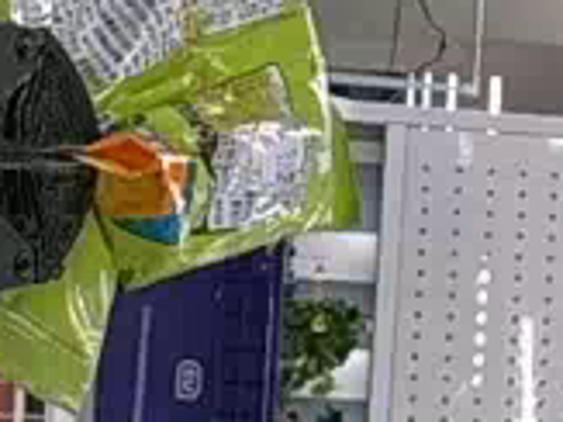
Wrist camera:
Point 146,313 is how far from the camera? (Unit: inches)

Estimated at 57 in.

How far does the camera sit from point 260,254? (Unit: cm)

Point 260,254 sits about 140 cm away.

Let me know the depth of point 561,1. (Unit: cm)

Looks like 214 cm.

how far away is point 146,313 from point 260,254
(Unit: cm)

25 cm

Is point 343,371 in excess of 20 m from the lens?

nope

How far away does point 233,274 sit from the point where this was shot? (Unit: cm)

Maybe 142 cm.

